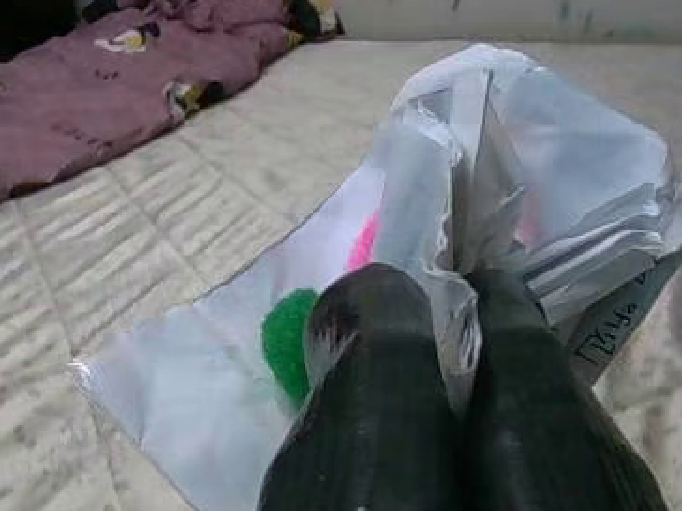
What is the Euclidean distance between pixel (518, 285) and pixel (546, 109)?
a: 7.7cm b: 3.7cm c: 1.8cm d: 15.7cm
b
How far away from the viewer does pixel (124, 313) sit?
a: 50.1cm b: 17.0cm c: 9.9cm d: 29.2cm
a
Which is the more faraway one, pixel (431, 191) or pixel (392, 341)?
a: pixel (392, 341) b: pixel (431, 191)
b
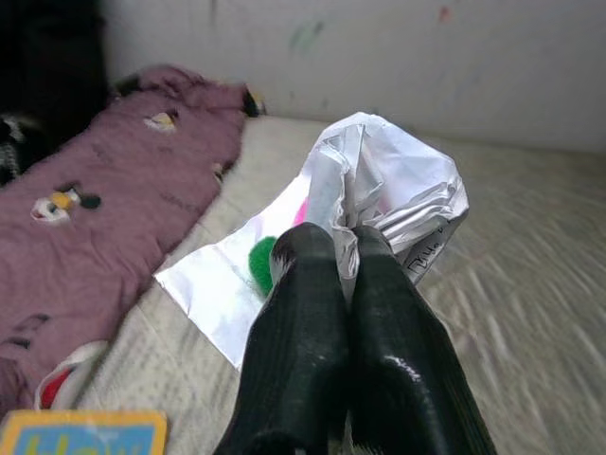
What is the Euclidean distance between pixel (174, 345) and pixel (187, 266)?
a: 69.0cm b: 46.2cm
b
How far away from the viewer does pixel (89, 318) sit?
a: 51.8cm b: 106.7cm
a
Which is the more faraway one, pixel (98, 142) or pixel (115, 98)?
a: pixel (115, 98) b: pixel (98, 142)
a
